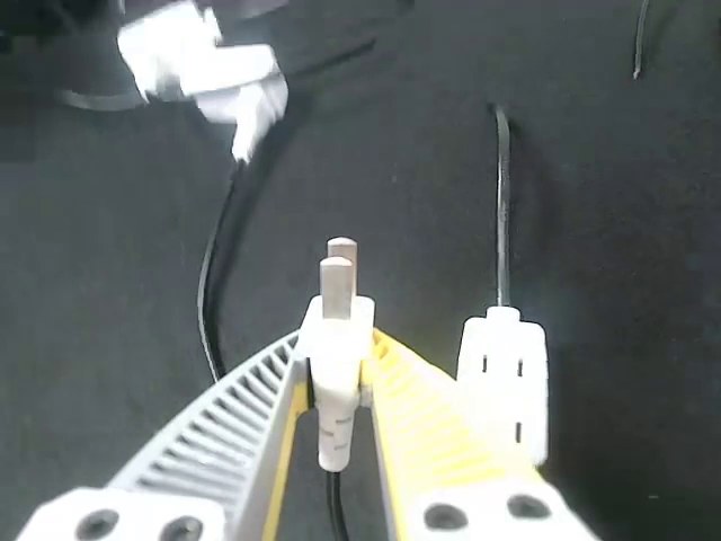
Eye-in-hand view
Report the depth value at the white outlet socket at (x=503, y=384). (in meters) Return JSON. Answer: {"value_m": 0.172}
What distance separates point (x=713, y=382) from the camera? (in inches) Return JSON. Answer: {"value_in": 7.1}
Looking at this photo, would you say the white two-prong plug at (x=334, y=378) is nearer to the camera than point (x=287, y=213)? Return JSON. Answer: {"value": true}
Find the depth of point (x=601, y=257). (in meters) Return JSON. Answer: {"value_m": 0.213}
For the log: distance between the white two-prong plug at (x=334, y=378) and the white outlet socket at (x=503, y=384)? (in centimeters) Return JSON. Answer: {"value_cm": 8.4}
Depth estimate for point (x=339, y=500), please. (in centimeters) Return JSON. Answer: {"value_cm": 18.4}
